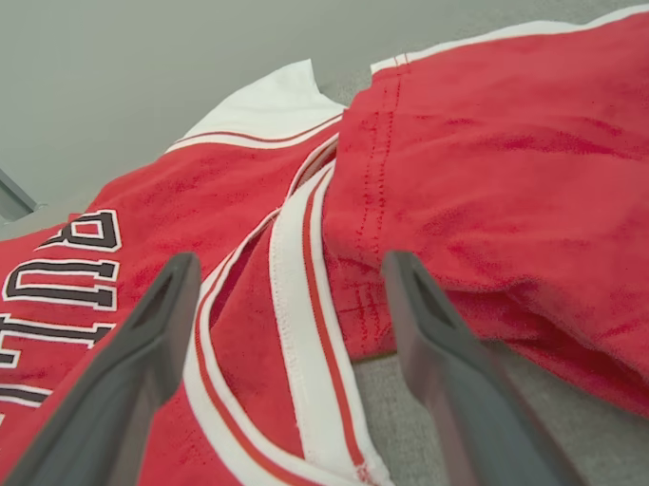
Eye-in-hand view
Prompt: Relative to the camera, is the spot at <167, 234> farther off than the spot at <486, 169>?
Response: yes

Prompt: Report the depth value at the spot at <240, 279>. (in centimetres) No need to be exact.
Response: 18 cm

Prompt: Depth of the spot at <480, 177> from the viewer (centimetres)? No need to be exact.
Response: 14 cm

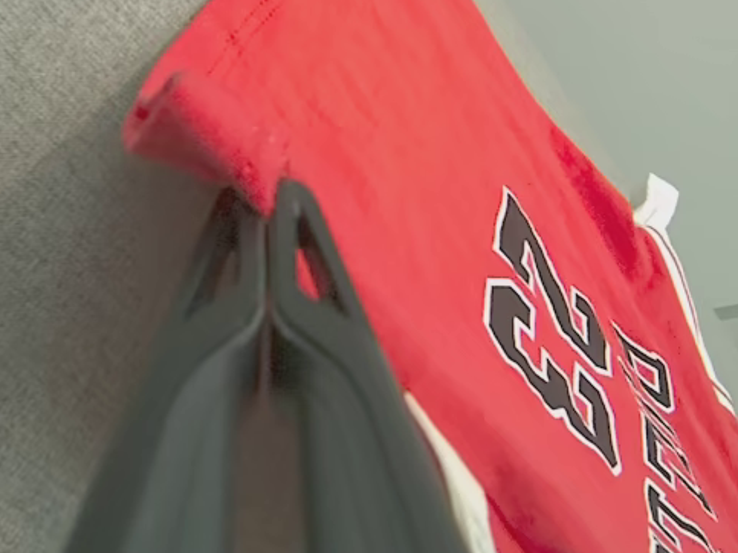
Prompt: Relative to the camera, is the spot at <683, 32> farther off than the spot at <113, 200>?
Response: yes

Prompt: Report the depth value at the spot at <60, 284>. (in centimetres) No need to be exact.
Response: 16 cm

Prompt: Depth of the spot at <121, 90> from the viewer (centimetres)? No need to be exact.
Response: 18 cm

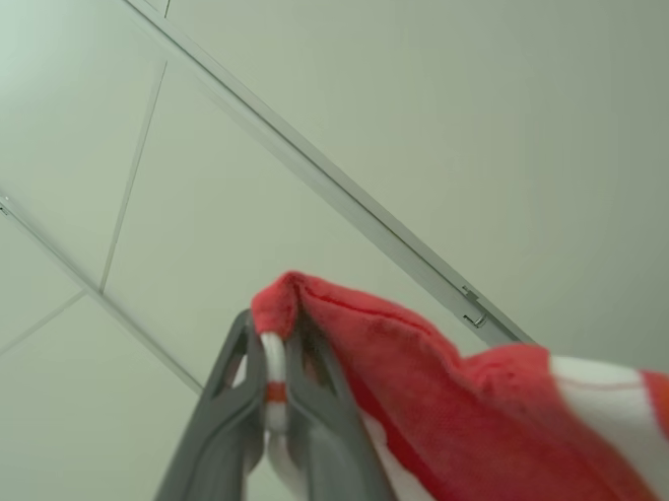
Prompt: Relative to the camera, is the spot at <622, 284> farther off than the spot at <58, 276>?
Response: no

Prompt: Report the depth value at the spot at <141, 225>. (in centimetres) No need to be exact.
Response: 102 cm

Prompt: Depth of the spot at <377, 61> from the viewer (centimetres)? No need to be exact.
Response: 68 cm

